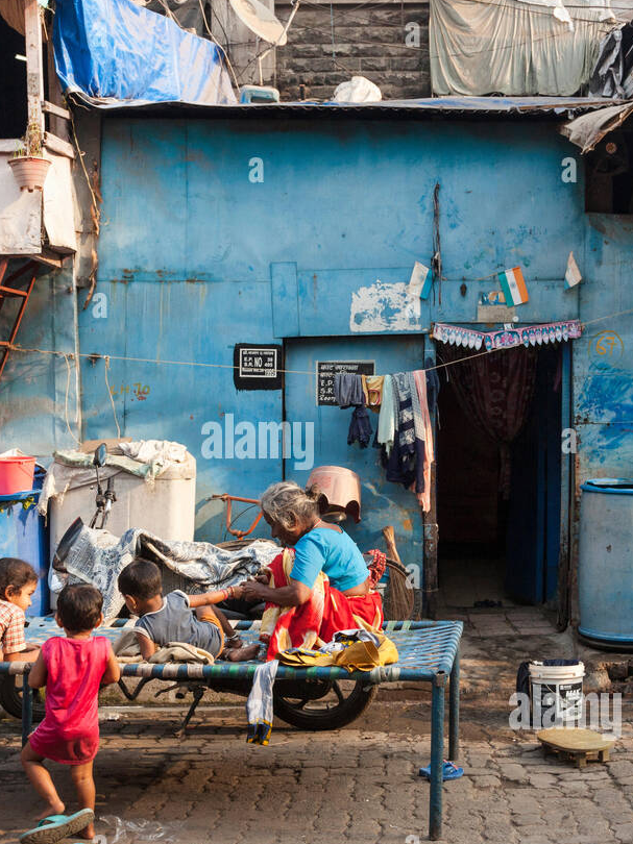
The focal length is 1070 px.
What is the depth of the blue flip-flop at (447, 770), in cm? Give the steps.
Edge pixels: (418, 774), (463, 769)
Real span ≈ 25.3 cm
Span in pixels = √((463 - 418)² + (774 - 769)²) = 45 px
Distance = focal length · real span / span in pixels = 1070 · 25.3 / 45 = 601.6 cm
